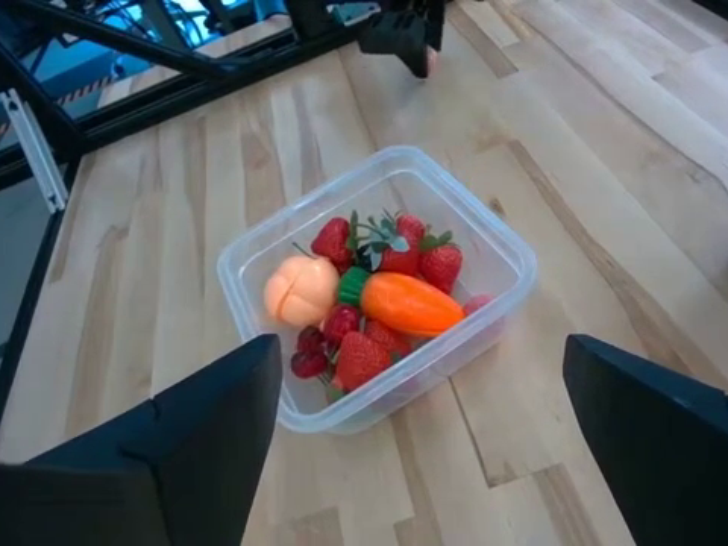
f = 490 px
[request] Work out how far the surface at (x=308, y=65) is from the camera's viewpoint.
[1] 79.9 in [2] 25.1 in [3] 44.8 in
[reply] [2] 25.1 in
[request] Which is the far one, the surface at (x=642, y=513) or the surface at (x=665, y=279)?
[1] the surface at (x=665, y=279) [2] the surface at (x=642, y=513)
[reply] [1] the surface at (x=665, y=279)
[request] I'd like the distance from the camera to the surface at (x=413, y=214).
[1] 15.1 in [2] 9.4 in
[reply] [1] 15.1 in
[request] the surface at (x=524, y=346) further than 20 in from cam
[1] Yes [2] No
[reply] [2] No
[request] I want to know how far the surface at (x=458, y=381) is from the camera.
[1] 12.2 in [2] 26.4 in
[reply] [1] 12.2 in
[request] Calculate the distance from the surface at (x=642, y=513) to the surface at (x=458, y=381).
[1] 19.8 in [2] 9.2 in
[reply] [2] 9.2 in
